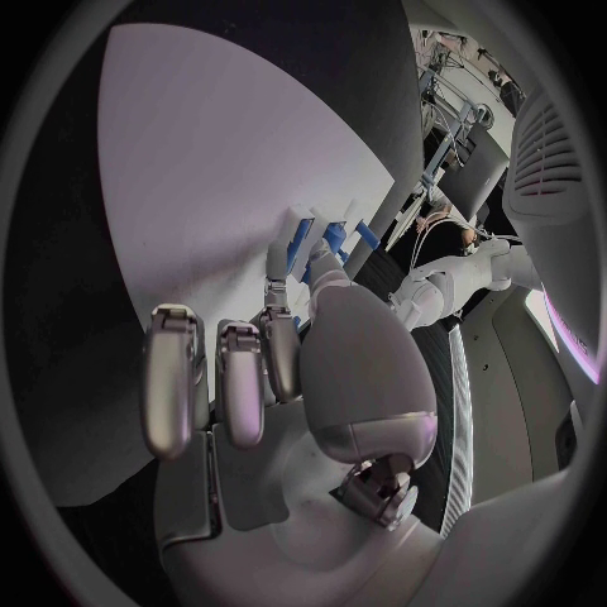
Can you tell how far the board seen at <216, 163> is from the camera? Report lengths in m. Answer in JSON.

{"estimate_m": 0.064}

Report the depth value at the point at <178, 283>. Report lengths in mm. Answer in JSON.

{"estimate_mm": 88}

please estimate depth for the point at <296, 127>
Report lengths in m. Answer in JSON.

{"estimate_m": 0.079}

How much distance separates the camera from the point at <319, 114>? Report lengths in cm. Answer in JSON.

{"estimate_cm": 8.2}

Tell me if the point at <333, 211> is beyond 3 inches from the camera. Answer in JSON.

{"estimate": true}

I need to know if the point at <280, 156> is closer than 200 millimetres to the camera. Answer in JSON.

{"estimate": true}

